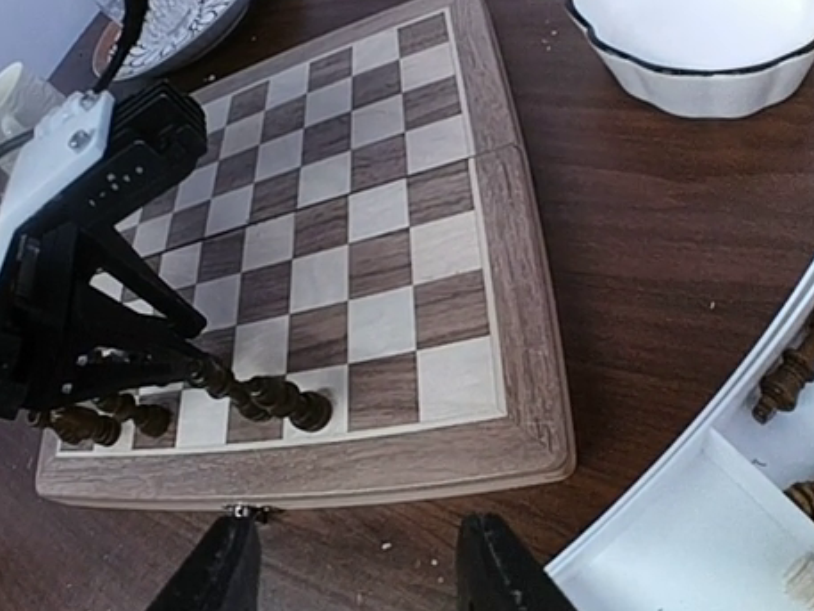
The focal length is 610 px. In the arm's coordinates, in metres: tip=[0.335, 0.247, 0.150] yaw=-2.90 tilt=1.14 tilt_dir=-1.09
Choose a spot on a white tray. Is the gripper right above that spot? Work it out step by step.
White tray: at (684, 563)
Going straight down, the gripper lands at: (534, 577)
Offset right in the picture ≈ 0.055 m
Offset up in the picture ≈ -0.006 m (measured in the arm's xy plane; from this camera angle, the point appears above the landing spot)
Picture right, in the arm's axes = (cos(yaw), sin(yaw)) = (cos(-2.90), sin(-2.90)) = (-0.971, -0.239)
Picture up, in the arm's axes = (-sin(yaw), cos(yaw)) = (0.239, -0.971)
Move = offset right × picture right + offset up × picture up = 0.055 × (-0.971, -0.239) + (-0.006) × (0.239, -0.971) = (-0.055, -0.007) m
Target = tip + move = (0.335, 0.247) + (-0.055, -0.007) = (0.280, 0.240) m
Length of the move = √((-0.055)² + (-0.007)²) = 0.055 m
Lined up (within 0.02 m)? 0.055 ≥ 0.02, so no
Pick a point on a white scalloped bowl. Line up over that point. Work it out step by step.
White scalloped bowl: at (708, 8)
Going straight down, the gripper lands at: (534, 577)
Offset right in the picture ≈ 0.153 m
Offset up in the picture ≈ 0.245 m
Picture right, in the arm's axes = (cos(yaw), sin(yaw)) = (cos(-2.90), sin(-2.90)) = (-0.971, -0.239)
Picture up, in the arm's axes = (-sin(yaw), cos(yaw)) = (0.239, -0.971)
Move = offset right × picture right + offset up × picture up = 0.153 × (-0.971, -0.239) + 0.245 × (0.239, -0.971) = (-0.090, -0.274) m
Target = tip + move = (0.335, 0.247) + (-0.090, -0.274) = (0.245, -0.027) m
Length of the move = √((-0.090)² + (-0.274)²) = 0.288 m
Lined up to begin with (within 0.02 m)? 0.288 ≥ 0.02, so no
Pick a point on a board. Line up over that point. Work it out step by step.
Board: at (351, 243)
Going straight down, the gripper lands at: (534, 577)
Offset right in the picture ≈ -0.057 m
Offset up in the picture ≈ 0.152 m
Picture right, in the arm's axes = (cos(yaw), sin(yaw)) = (cos(-2.90), sin(-2.90)) = (-0.971, -0.239)
Picture up, in the arm's axes = (-sin(yaw), cos(yaw)) = (0.239, -0.971)
Move = offset right × picture right + offset up × picture up = -0.057 × (-0.971, -0.239) + 0.152 × (0.239, -0.971) = (0.092, -0.134) m
Target = tip + move = (0.335, 0.247) + (0.092, -0.134) = (0.427, 0.113) m
Length of the move = √(0.092² + (-0.134)²) = 0.163 m
Lined up to begin with (within 0.02 m)? 0.163 ≥ 0.02, so no
